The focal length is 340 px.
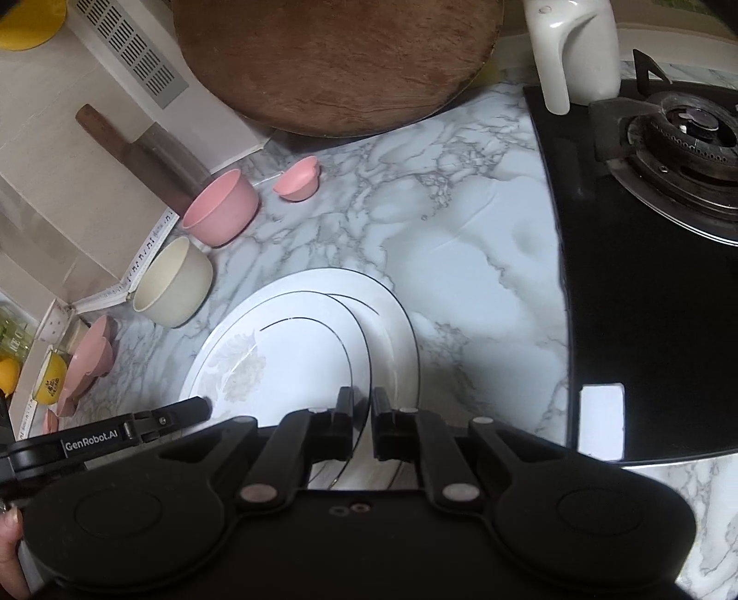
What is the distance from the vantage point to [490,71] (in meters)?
0.360

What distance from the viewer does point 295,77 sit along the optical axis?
34.0 centimetres

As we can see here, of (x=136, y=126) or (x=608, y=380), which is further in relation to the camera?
(x=136, y=126)

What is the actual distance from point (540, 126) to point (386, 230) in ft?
0.634

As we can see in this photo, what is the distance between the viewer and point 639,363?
0.134 meters

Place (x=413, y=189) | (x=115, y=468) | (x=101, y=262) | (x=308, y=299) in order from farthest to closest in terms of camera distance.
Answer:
(x=101, y=262) → (x=413, y=189) → (x=308, y=299) → (x=115, y=468)

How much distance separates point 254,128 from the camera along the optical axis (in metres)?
0.435

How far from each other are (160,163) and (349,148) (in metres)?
0.293

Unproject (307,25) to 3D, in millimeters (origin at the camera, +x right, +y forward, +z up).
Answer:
(-59, 277, 318)

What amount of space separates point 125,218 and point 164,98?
195 mm

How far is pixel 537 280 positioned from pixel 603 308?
0.050 metres

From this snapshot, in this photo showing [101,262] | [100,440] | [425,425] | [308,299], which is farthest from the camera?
[101,262]

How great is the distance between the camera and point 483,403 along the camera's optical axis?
17.8cm

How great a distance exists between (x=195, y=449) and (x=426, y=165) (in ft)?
1.079

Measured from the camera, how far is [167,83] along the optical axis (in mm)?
360

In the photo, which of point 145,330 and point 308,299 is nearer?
point 308,299

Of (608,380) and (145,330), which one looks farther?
(145,330)

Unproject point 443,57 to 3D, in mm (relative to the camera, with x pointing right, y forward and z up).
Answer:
(92, 297, 286)

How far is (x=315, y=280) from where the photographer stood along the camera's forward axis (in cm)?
21.6

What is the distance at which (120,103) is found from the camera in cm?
36.1

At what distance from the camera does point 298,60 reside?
318 mm

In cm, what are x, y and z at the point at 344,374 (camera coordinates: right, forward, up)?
(-0.9, 17.7, -3.1)

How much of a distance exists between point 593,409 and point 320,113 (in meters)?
0.427
